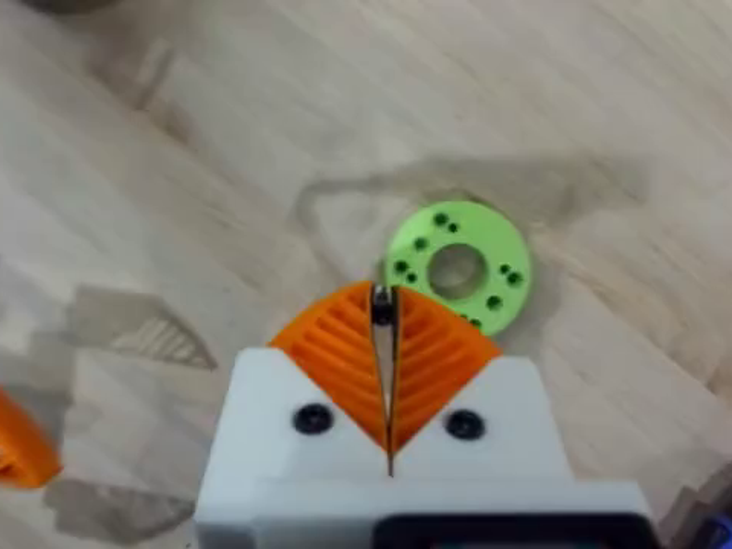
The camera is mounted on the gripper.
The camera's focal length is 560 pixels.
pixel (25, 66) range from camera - 35.6 cm
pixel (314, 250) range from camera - 36.3 cm
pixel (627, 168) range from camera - 34.4 cm
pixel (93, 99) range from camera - 35.7 cm
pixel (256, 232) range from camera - 36.3 cm
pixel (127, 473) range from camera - 39.6 cm
